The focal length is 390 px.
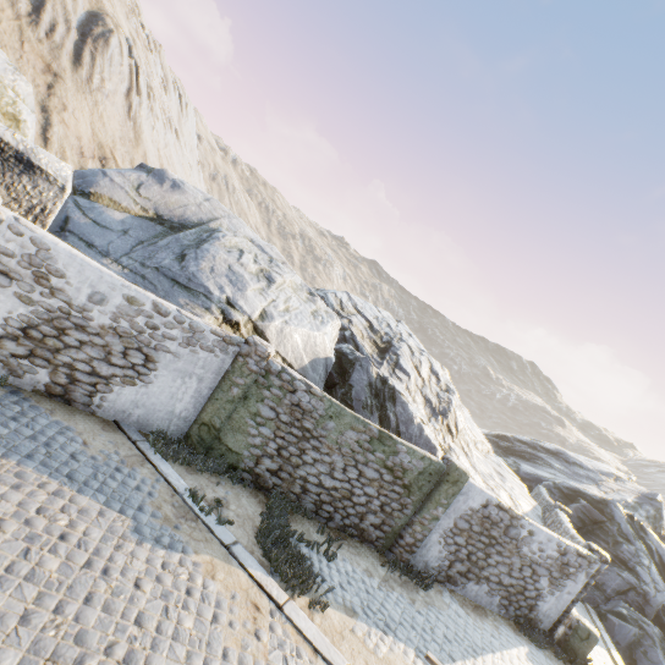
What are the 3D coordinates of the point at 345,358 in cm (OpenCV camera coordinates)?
(48, 103, 1467)

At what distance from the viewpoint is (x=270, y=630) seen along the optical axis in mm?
6091

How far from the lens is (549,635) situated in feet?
38.5

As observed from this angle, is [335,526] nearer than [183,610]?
No

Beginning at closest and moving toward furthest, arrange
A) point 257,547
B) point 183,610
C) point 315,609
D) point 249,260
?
point 183,610 < point 315,609 < point 257,547 < point 249,260

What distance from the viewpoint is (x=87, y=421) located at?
8.19 meters

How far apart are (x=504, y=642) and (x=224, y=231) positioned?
14.7 m

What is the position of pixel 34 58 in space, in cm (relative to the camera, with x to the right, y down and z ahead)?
(-1792, -1643, 2423)

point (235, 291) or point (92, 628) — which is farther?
point (235, 291)

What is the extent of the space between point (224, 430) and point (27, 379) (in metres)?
4.15

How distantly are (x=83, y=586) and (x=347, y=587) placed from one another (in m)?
5.39

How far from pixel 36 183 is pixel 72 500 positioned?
660 cm

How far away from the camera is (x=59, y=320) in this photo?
25.7ft

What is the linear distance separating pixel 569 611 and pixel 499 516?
430 cm

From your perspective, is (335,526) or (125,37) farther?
(125,37)

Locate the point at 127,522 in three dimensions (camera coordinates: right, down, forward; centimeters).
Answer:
(-342, 319, 637)

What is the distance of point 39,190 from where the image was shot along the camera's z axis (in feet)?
27.8

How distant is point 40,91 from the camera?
23677 mm

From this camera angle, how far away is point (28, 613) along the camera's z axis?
434 cm

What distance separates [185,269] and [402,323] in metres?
17.5

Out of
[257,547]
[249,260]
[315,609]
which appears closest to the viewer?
[315,609]

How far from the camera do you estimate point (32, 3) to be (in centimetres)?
2563

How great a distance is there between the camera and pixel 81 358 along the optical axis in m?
8.15
